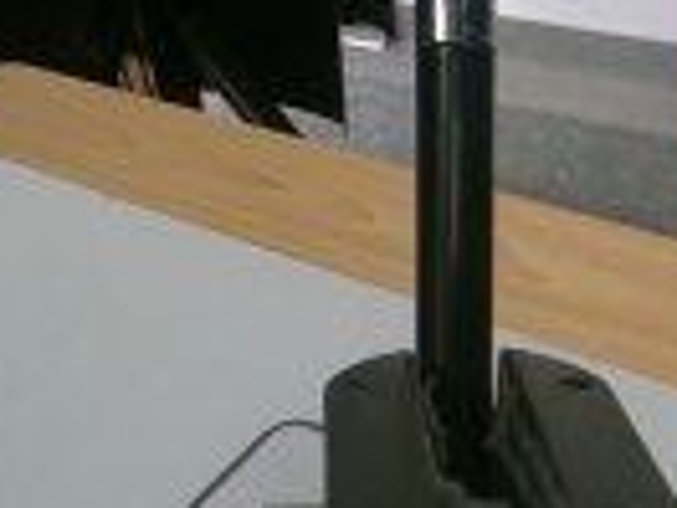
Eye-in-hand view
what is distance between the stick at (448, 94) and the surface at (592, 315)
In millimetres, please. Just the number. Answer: 328
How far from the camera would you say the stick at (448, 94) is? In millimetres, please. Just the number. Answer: 95
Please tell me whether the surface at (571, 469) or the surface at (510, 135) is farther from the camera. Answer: surface at (510, 135)
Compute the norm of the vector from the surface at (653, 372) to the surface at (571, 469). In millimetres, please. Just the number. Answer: 311
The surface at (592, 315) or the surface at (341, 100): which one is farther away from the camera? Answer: surface at (341, 100)
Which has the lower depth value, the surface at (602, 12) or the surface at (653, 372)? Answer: surface at (653, 372)
